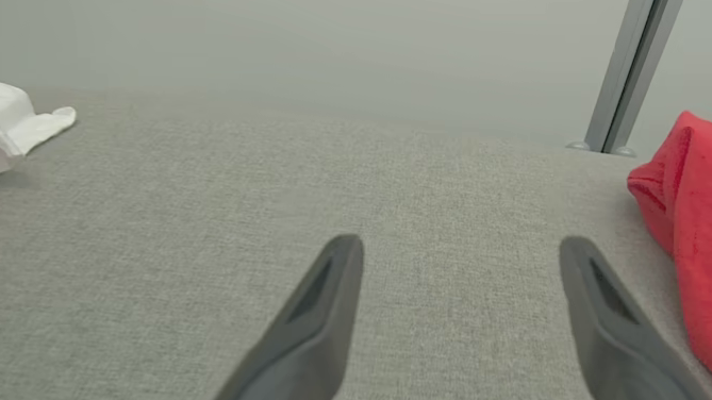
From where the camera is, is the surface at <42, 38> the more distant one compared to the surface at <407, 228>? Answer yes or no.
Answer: Yes.
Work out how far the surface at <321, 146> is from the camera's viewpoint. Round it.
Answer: It's roughly 0.39 m from the lens.
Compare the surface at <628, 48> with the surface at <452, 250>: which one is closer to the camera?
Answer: The nearer one is the surface at <452, 250>.
